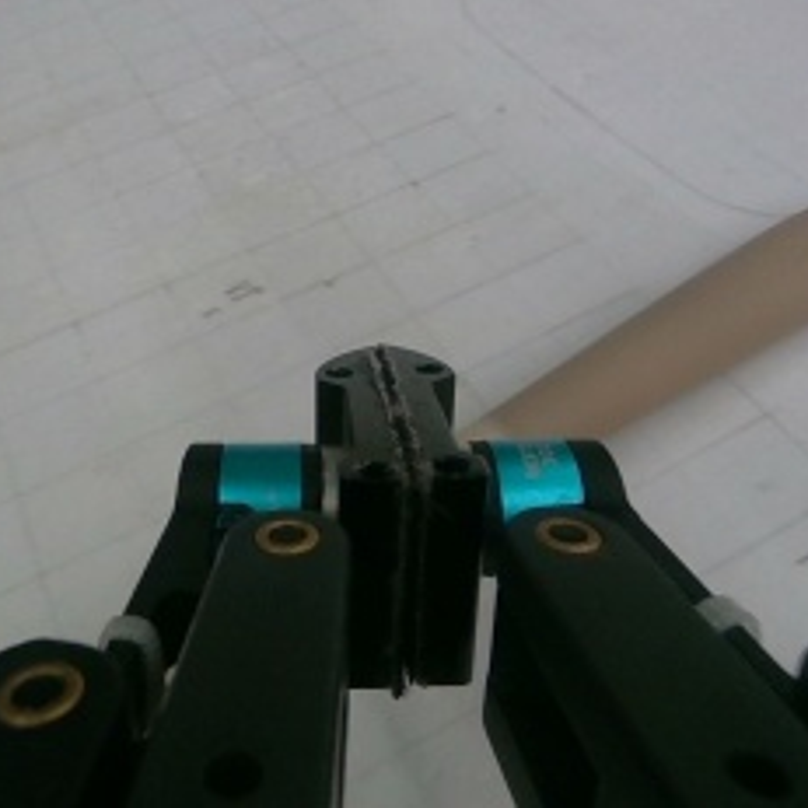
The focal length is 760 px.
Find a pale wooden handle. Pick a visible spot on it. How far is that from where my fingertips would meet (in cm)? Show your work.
Where the fingertips would meet: at (360, 431), depth ≈ 11.2 cm
Pale wooden handle: at (760, 292), depth ≈ 16.5 cm
Forward = object depth − fingertip depth = 16.5 − 11.2 = 5.3 cm
Right of the fingertips ≈ 9.1 cm
Down from the fingertips ≈ -2.7 cm
Total distance = √(forward² + right² + down²) = √(5.3² + 9.1² + (-2.7)²) = 10.9 cm
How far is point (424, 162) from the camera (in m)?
0.205
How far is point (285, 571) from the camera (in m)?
0.063
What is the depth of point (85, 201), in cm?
20.8
